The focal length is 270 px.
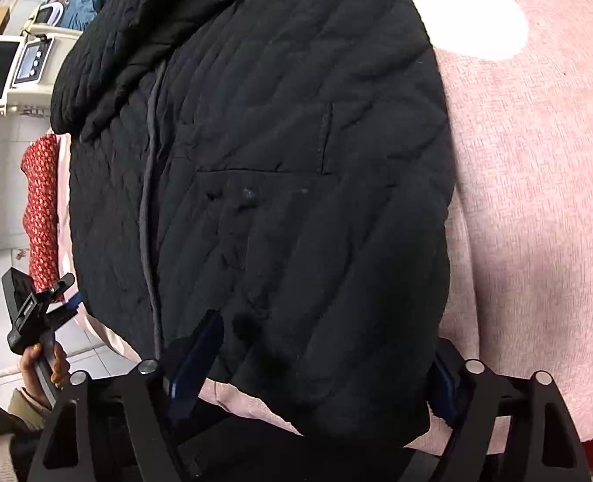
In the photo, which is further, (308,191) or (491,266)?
(308,191)

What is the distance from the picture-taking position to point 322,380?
0.101 meters

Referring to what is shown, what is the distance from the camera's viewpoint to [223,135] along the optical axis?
0.447 feet

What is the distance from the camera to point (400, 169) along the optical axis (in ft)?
0.303

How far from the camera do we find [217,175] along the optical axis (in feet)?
0.454

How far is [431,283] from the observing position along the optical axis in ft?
0.282

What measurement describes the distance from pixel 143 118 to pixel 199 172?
0.342 ft

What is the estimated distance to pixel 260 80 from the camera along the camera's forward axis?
0.121m

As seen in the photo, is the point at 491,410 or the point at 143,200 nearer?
the point at 491,410

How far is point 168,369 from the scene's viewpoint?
7.4cm

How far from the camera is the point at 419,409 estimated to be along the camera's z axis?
0.280 ft

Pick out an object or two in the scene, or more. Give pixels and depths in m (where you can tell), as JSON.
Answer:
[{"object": "jacket", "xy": [266, 166], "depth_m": 0.122}, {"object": "screen", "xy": [5, 65]}, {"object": "red patterned cloth", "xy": [42, 201]}]

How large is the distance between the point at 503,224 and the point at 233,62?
0.518 ft

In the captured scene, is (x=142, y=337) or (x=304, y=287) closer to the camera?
(x=304, y=287)

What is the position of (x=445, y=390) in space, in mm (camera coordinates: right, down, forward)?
(48, 49, 68)

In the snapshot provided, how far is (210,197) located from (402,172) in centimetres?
10.5

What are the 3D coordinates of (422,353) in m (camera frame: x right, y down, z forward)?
(0.044, 0.040, 0.082)

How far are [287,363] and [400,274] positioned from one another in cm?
6.6
